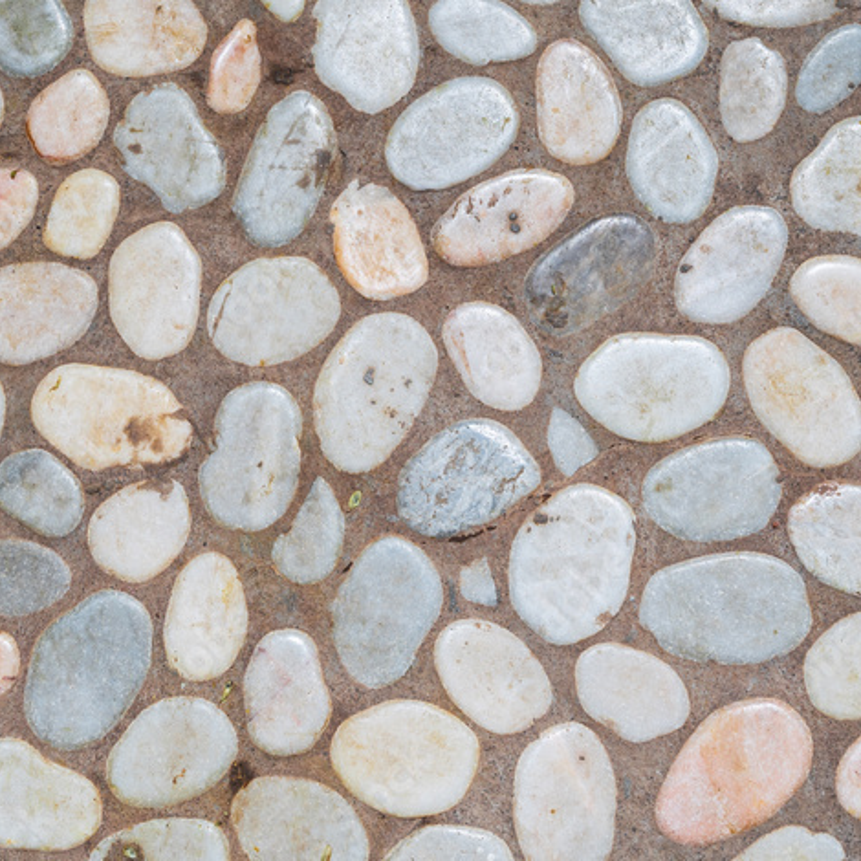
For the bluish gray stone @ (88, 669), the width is 3.5 cm.
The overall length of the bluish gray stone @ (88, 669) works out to 5.3 cm.
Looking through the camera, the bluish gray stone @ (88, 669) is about 36.7 cm away.
